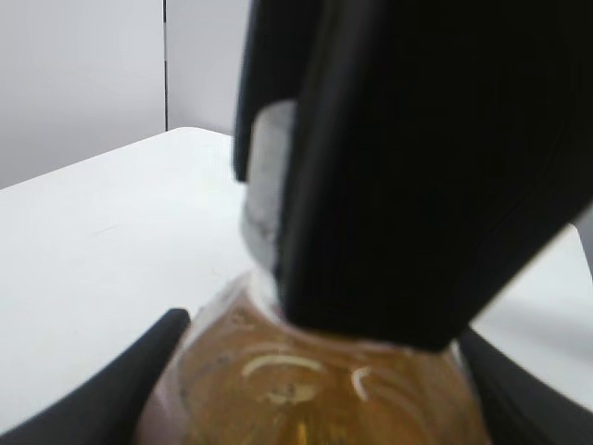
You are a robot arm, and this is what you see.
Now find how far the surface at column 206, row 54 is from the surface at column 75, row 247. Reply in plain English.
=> I get 39.4 cm.
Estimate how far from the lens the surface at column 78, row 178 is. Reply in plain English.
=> Around 47.6 cm.
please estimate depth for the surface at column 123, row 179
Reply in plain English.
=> Roughly 49.0 cm from the viewpoint.
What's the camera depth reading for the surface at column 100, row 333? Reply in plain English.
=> The depth is 28.3 cm.
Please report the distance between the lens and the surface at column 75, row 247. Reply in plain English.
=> Roughly 36.1 cm from the viewpoint.
